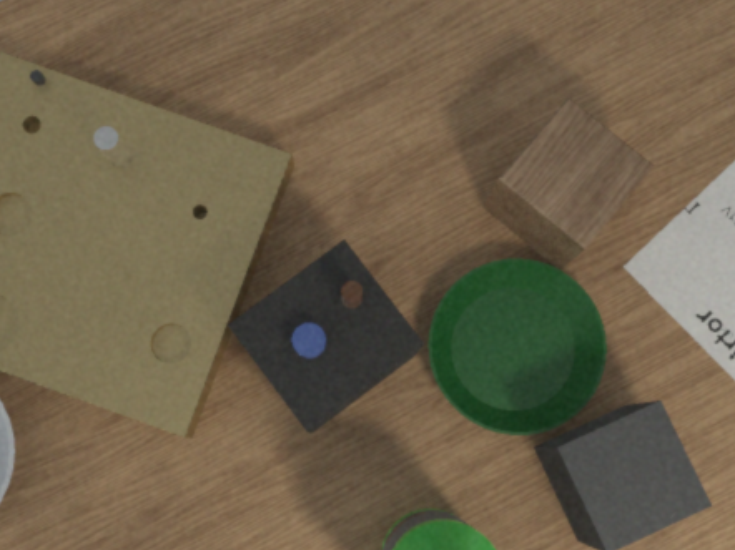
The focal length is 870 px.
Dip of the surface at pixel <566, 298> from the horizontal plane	47°
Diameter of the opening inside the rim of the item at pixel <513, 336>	10 cm
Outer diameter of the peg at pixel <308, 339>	2 cm
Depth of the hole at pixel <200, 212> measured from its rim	2 cm
